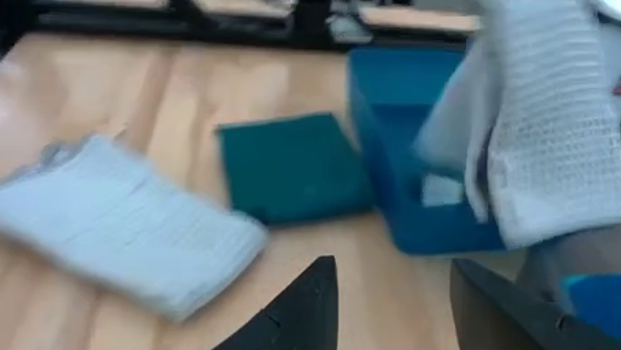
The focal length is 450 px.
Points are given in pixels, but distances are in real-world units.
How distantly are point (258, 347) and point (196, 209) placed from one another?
31.6 cm

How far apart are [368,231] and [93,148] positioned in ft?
0.816

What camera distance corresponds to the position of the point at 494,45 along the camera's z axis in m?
0.272

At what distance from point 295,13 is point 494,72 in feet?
1.276

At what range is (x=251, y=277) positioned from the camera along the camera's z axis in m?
0.345

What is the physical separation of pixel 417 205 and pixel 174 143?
25.6cm

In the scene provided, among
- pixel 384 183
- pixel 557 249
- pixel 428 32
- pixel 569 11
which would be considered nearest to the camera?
pixel 569 11

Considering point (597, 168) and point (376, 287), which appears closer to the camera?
point (597, 168)

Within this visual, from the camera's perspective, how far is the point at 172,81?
0.546 meters

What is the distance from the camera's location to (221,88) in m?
0.545

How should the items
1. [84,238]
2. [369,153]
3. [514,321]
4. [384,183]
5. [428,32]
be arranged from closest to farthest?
1. [514,321]
2. [84,238]
3. [384,183]
4. [369,153]
5. [428,32]

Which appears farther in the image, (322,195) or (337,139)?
(337,139)

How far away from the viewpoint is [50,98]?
19.74 inches

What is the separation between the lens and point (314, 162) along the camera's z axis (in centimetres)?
41.5

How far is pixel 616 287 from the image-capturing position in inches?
10.44

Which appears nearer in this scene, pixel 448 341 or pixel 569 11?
pixel 569 11

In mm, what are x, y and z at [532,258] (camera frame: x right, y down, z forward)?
(158, 59, 297)

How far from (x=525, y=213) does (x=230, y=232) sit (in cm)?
21.7

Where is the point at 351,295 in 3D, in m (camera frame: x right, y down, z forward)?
(0.033, 0.094, 0.338)

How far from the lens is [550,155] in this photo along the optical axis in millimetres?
286

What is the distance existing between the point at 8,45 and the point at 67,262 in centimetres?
37.7

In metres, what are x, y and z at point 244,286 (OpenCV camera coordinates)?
(-0.049, 0.084, 0.338)

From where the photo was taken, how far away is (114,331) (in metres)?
0.306
